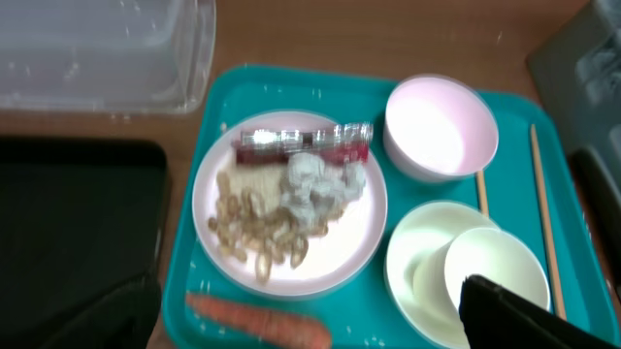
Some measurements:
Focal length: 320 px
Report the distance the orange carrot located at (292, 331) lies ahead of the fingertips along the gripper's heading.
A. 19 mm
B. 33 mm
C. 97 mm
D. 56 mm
C.
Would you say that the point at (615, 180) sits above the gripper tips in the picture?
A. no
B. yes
B.
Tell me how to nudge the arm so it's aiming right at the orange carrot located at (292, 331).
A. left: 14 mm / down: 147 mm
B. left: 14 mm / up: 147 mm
A.
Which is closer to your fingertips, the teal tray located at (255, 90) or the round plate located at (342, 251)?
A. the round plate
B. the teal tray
A.
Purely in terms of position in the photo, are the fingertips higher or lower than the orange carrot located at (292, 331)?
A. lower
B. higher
B.
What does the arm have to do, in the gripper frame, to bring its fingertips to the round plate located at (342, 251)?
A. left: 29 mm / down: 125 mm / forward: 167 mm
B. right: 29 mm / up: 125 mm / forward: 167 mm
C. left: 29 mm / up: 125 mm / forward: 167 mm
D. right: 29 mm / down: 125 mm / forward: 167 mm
D.
